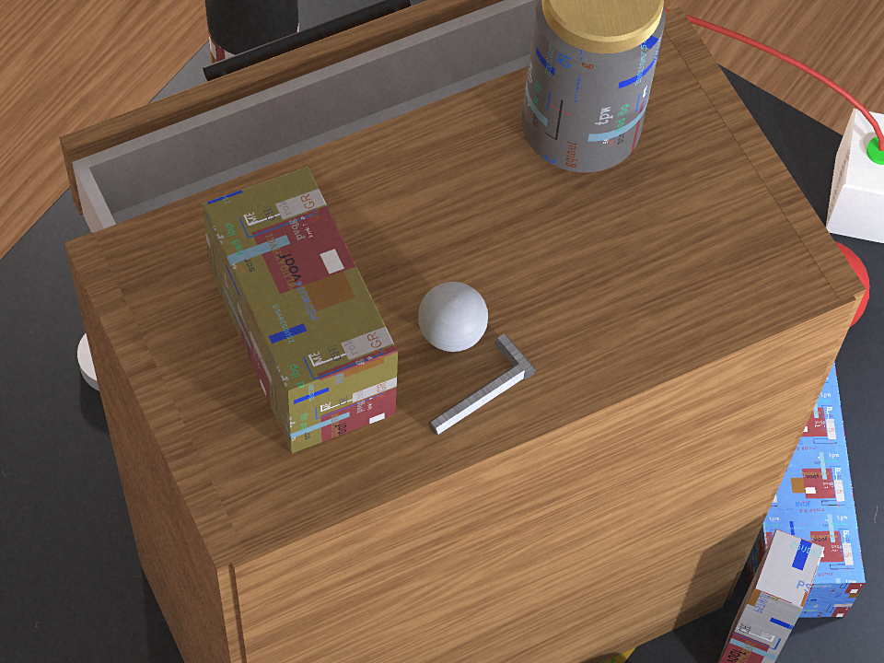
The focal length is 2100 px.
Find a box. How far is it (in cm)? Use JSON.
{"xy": [301, 308], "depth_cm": 112.5}
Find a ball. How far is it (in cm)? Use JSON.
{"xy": [453, 317], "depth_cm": 117.1}
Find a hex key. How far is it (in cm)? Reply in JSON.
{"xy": [489, 389], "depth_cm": 118.4}
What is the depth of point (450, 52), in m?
1.373
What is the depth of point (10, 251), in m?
1.806
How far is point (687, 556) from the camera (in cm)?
151.2
